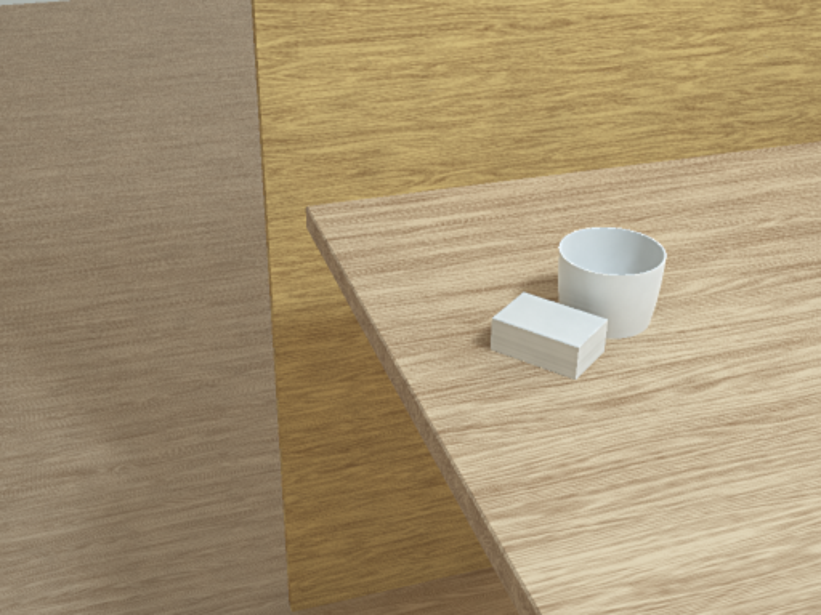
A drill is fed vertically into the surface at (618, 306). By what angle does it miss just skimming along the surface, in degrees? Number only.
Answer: 5
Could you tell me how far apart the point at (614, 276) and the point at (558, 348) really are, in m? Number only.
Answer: 0.08
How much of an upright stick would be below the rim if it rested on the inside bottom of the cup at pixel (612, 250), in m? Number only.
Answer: 0.06
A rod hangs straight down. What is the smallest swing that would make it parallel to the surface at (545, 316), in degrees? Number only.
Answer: 90
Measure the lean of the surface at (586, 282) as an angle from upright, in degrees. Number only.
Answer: 2
